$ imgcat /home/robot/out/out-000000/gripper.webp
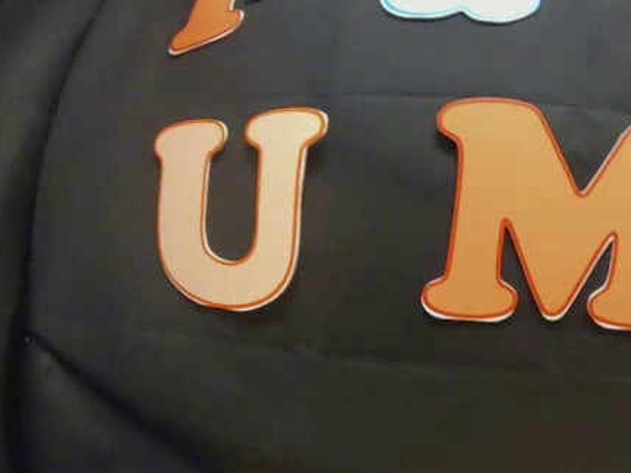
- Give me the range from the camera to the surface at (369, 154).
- About 631 millimetres.
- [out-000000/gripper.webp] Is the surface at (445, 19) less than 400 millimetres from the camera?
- Nope.
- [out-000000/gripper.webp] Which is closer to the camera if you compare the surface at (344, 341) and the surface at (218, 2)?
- The surface at (344, 341).
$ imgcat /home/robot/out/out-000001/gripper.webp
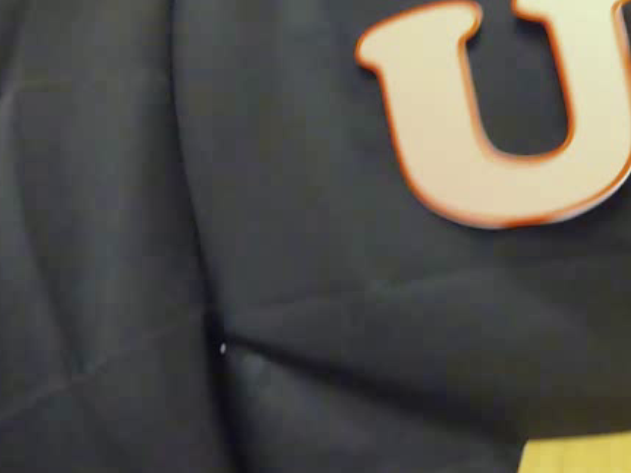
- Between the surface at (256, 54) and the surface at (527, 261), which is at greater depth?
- The surface at (256, 54).
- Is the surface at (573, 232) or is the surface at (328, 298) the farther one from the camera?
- The surface at (328, 298).
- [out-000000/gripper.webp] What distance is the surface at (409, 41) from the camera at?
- About 620 millimetres.
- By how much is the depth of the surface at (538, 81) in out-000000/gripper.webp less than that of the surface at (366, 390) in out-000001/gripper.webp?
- 96 millimetres.
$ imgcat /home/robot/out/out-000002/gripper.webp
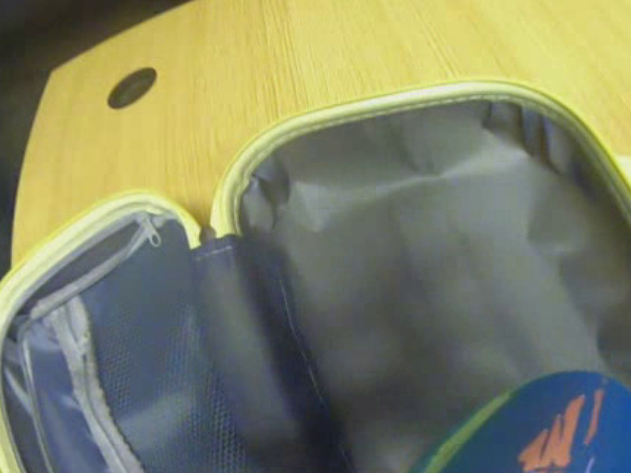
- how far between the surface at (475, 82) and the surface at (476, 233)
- About 104 millimetres.
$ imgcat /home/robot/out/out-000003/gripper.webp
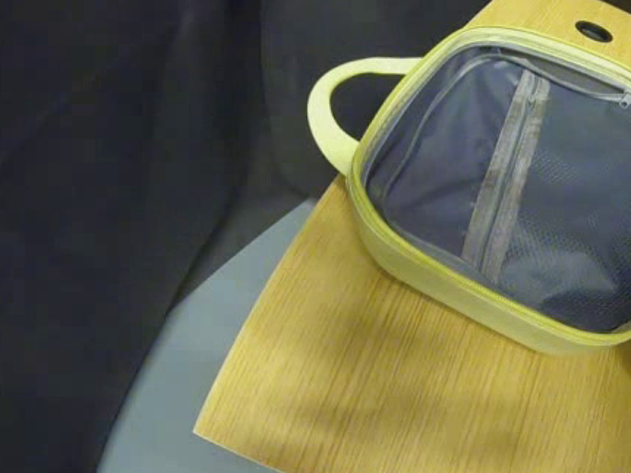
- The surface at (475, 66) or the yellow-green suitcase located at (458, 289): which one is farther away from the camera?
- The surface at (475, 66).
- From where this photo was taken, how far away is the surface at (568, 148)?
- About 342 millimetres.
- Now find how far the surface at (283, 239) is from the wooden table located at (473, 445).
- About 967 millimetres.
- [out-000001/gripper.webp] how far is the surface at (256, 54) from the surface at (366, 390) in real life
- About 564 millimetres.
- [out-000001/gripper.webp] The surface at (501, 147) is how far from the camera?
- About 485 millimetres.
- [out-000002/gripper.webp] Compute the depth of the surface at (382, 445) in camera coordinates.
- About 224 millimetres.
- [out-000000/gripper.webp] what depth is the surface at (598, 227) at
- About 512 millimetres.
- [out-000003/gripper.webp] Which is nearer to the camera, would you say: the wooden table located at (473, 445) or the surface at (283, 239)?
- The wooden table located at (473, 445).
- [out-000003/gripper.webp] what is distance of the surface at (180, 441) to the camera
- About 1033 millimetres.
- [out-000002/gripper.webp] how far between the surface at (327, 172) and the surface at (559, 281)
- About 159 millimetres.
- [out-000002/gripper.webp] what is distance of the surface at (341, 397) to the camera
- About 243 millimetres.
